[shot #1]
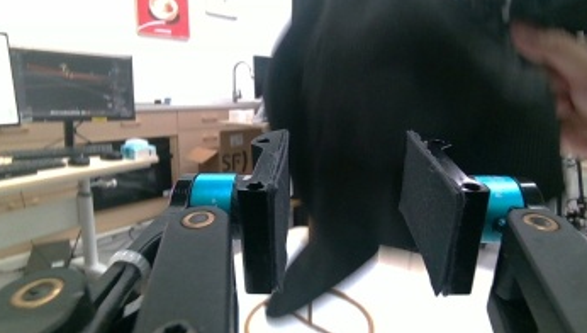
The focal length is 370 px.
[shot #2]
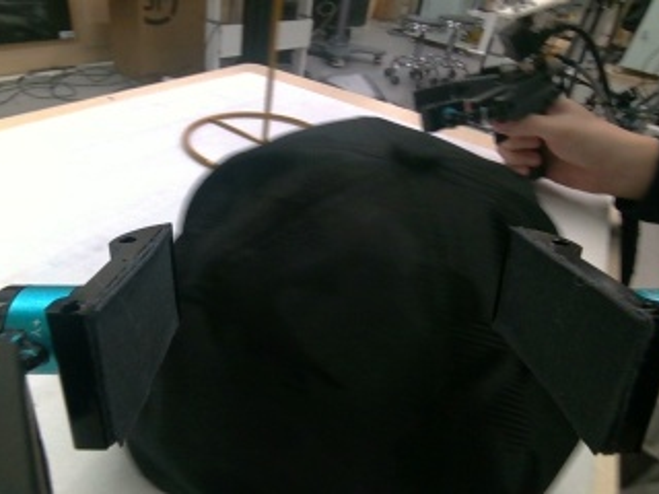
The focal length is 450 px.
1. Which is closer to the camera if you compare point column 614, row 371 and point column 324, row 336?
point column 614, row 371
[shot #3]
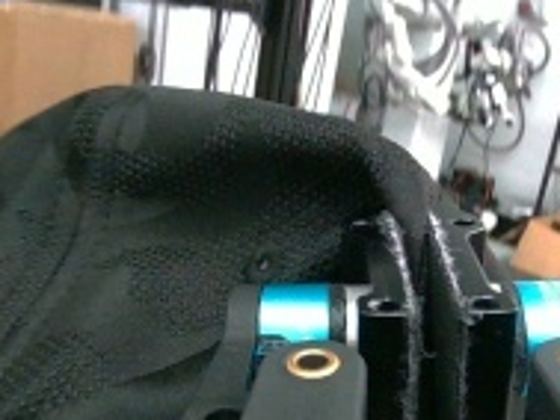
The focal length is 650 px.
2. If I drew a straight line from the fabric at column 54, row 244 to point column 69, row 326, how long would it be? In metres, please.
0.025
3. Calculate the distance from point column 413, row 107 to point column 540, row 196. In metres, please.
0.849
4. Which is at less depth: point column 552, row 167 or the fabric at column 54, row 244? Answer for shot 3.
fabric at column 54, row 244
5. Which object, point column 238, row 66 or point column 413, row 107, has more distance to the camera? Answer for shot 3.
point column 413, row 107
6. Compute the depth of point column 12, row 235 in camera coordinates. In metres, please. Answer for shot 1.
1.655
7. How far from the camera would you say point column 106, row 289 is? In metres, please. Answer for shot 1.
0.063
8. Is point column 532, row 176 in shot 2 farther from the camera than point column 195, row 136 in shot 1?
no
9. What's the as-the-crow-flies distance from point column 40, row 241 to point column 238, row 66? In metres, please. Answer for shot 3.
1.380
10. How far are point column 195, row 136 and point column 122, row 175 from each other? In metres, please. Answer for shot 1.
0.622
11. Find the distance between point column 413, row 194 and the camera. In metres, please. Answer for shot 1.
0.106
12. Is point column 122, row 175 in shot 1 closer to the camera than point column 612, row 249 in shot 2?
no
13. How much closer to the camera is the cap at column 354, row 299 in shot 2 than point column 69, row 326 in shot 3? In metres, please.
0.039
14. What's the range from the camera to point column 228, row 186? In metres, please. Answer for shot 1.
0.088
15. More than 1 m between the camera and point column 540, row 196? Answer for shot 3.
yes
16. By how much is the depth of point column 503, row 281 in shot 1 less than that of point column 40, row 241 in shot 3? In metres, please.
0.112
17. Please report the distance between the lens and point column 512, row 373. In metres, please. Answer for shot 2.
0.130
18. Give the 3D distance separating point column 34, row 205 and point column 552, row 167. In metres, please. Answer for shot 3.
3.295
